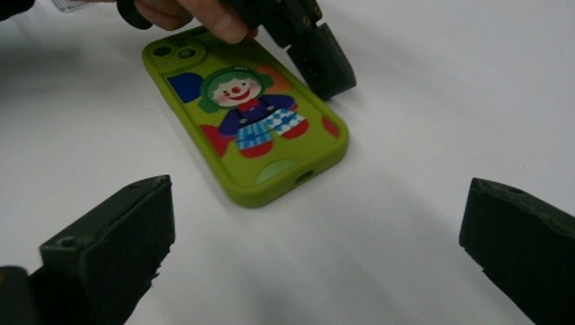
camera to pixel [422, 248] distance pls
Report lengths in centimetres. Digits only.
13.3
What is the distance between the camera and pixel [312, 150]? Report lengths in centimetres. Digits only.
15.2
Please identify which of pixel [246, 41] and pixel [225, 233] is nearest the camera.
pixel [225, 233]
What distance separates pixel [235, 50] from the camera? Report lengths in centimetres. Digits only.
20.3
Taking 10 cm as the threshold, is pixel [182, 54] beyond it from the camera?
yes
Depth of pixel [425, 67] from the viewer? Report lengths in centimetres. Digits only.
20.4
